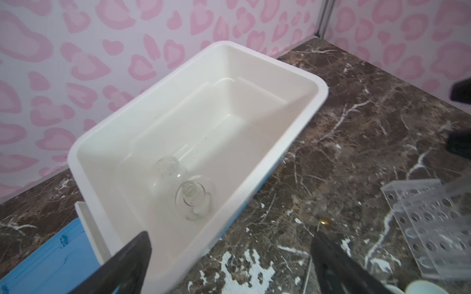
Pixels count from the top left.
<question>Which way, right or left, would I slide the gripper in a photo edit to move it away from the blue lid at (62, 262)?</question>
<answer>Right.</answer>
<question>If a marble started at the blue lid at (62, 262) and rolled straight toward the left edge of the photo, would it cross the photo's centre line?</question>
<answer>No.</answer>
